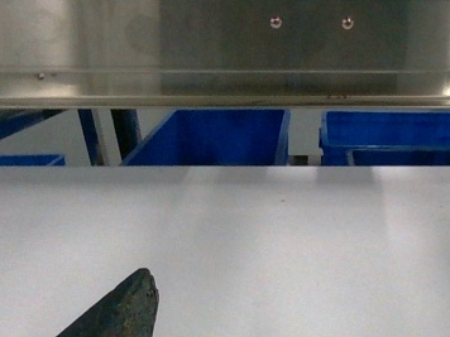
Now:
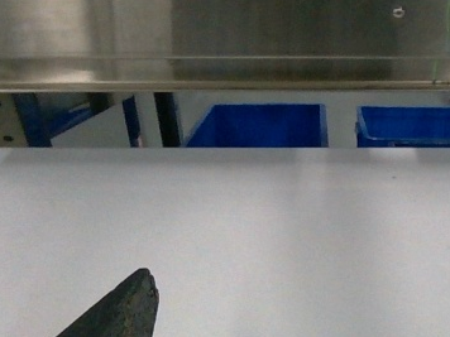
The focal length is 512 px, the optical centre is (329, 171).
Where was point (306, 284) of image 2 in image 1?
hidden
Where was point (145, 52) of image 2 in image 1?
[5, 66]
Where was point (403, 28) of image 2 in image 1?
[284, 39]
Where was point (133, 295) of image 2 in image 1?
on the gripper
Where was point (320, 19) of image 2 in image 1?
[190, 30]
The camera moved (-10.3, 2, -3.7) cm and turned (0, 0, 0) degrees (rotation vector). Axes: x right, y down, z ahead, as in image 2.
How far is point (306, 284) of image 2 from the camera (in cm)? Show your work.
In image 1: hidden, so can't triangulate
Estimated depth: about 37.8 cm
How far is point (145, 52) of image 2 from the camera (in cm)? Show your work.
In image 1: (5, 66)
Lens distortion: small
With the camera's turn undone = (5, 66) rotated by (0, 0, 0) degrees = (5, 66)
Disparity in x = 5 - 145 = -140 px
Pixels from centre = 5 - 329 = -324 px
Depth = (focal length * move right - pixels from centre * move ahead) / disparity = (512 * (-10.3) - (-324) * (-3.7)) / (-140) = (-5273.6 - 1198.8) / (-140) = -6472.4 / (-140) = 46.2 cm
